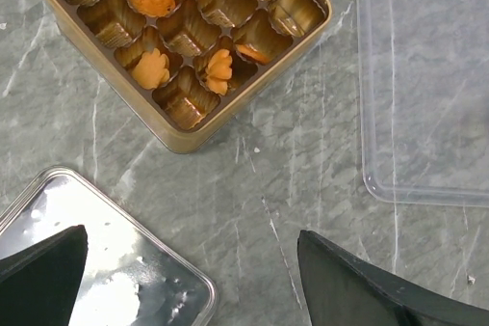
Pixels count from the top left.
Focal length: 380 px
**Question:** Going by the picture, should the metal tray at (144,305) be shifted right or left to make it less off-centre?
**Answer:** right

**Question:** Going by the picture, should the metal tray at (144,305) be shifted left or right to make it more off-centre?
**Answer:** left

